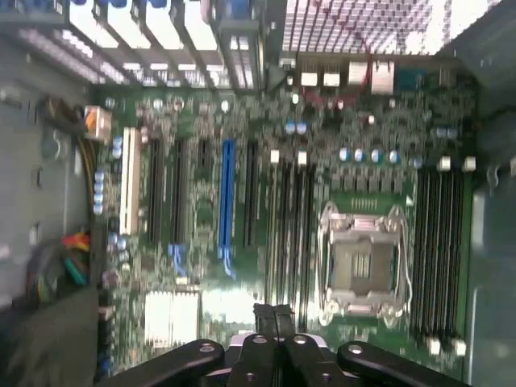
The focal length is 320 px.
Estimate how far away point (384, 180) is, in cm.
26.2
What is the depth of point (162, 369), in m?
0.080
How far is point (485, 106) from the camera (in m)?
0.248
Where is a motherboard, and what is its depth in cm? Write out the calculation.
Pixel: (318, 201)
Edges: (97, 222), (467, 227)
Size in the image = sqrt((467 - 97)**2 + (227 - 222)**2) = 370 px
Actual size ~ 31.6 cm
Distance from the camera = focal length * actual size / size in the image = 320 * 31.6 / 370 = 27.3 cm
